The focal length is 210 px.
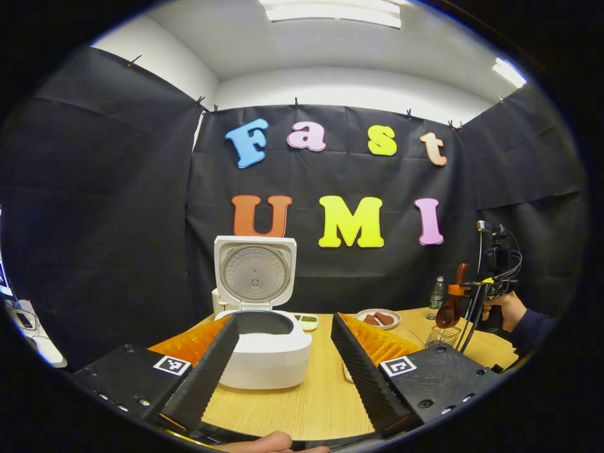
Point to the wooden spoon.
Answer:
(449,312)

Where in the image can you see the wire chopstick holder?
(444, 336)

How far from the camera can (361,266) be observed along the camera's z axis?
0.936m

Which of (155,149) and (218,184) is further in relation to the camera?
(218,184)

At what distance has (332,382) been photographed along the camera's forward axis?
34.3 cm

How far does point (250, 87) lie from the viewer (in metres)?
1.161

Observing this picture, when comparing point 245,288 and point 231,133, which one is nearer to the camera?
point 245,288

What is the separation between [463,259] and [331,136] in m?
1.135

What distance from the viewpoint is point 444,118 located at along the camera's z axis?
1083 mm

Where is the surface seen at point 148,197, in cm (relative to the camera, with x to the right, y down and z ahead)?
(-68.3, -15.2, 69.4)

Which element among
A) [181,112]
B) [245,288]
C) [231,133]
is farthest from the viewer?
[231,133]

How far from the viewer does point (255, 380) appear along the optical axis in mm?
258

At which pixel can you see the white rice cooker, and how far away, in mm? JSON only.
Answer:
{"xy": [269, 356], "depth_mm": 266}

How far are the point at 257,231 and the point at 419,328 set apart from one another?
895 millimetres

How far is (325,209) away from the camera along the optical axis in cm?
98.2

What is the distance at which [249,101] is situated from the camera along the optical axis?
1102mm

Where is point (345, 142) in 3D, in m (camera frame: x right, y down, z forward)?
(0.254, -0.550, 1.046)

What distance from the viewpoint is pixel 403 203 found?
98.7 cm

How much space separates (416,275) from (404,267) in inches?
4.34

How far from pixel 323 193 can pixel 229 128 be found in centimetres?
75.2
